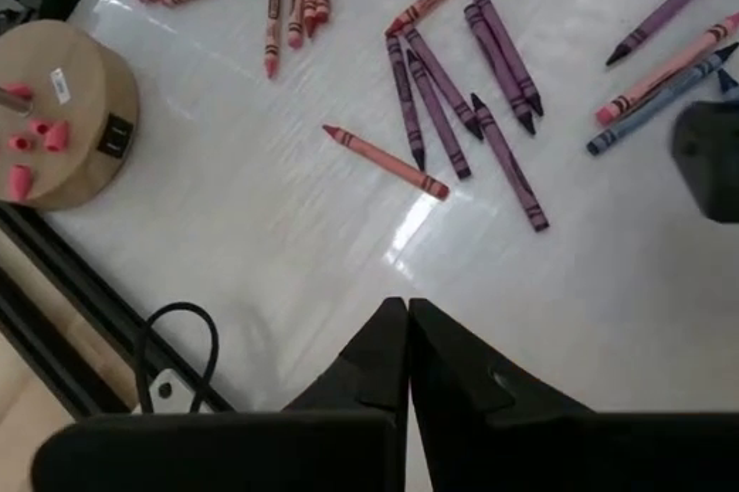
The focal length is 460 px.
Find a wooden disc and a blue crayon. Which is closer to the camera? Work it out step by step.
Wooden disc: at (44, 54), depth ≈ 32.1 cm
Blue crayon: at (691, 78), depth ≈ 24.0 cm
Comparison: 24.0 < 32.1
Answer: blue crayon
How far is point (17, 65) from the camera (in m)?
0.328
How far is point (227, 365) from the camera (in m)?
0.294
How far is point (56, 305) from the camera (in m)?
0.318
